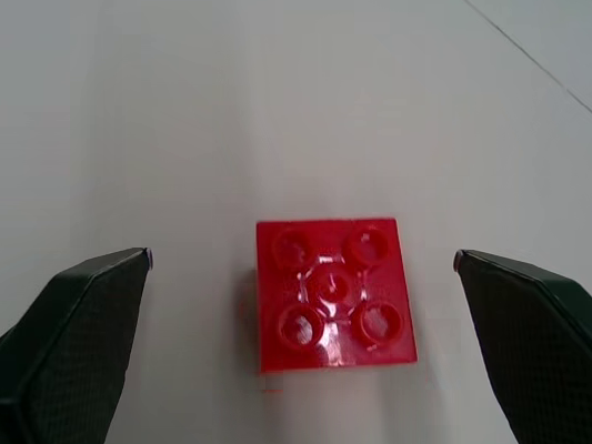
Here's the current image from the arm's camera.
Operator: Can you tell if the red cube at 335,293 is more than 1.5 inches away from the camera? True or false?
Robot: true
Operator: For this image, determine the depth of the surface at 178,185. Round it.
Robot: 5 inches
Operator: Straight-line distance, the surface at 270,129 to the red cube at 335,293? Round it.
Robot: 3 inches
Operator: does the surface at 216,97 exceed 4 inches in distance from the camera
True or false?
Robot: true
Operator: Estimate, in the real 3D scene, the distance from the surface at 211,153 to the surface at 216,97. Round it.
Robot: 1 inch
Operator: Which is farther away in this picture, the surface at 270,129 or the surface at 76,404?
Robot: the surface at 270,129
Operator: Quick one: depth of the surface at 211,153? Round it.
Robot: 6 inches
Operator: How far into the scene is the surface at 122,337, counting from the camera? Round it.
Robot: 3 inches
